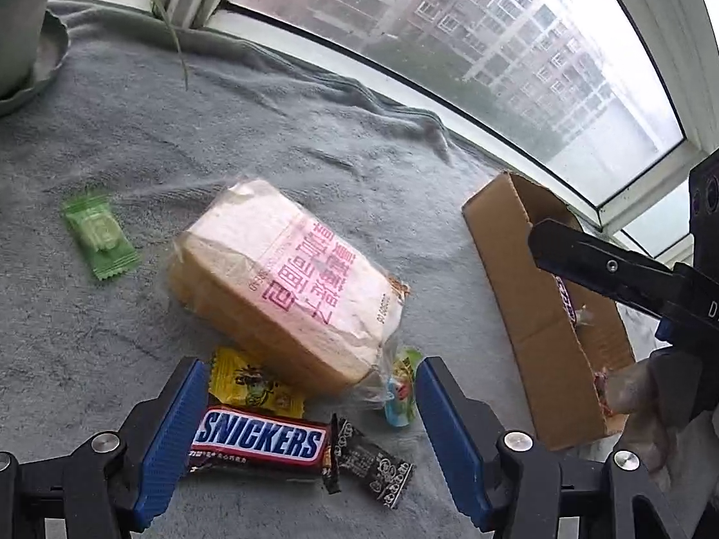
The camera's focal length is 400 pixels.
I'm curious how wide the bagged bread loaf @ column 256, row 267 is.
Options: 0.329 meters | 0.102 meters | 0.056 meters | 0.183 meters
=> 0.102 meters
How much distance separates the camera from the bagged bread loaf @ column 256, row 267?
Options: 0.285 meters | 0.162 meters
=> 0.162 meters
